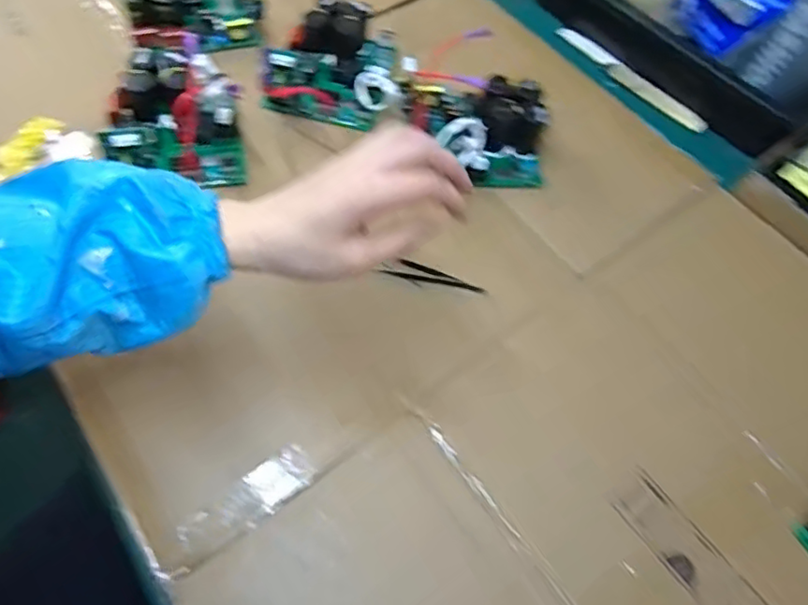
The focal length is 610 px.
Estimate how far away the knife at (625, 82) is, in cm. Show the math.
Edge pixels: (557, 28), (703, 132)
True span parallel to the image plane ≈ 21.1 cm
Apparent span = sqrt((703 - 557)^2 + (132 - 28)^2) = 179 px
Depth = focal length * true span / apparent span = 610 * 21.1 / 179 = 71.9 cm
